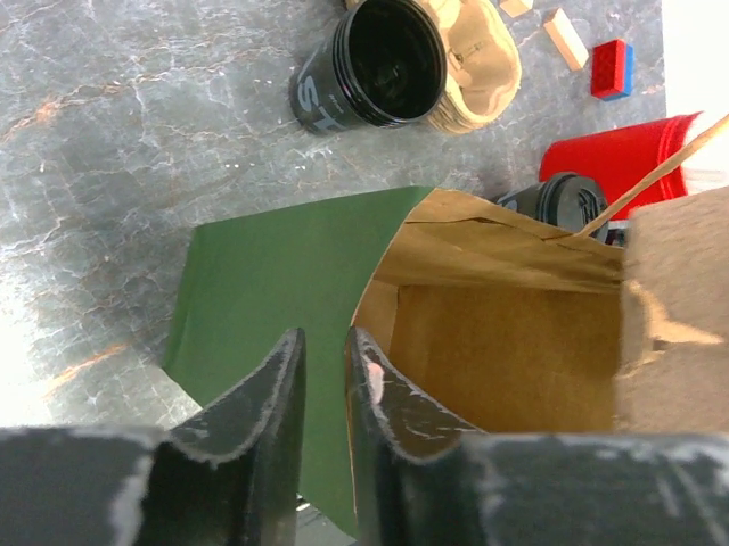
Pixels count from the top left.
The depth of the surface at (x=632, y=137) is 52.9 cm.
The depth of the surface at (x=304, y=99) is 38.7 cm.
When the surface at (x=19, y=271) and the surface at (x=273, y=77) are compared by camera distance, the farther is the surface at (x=273, y=77).
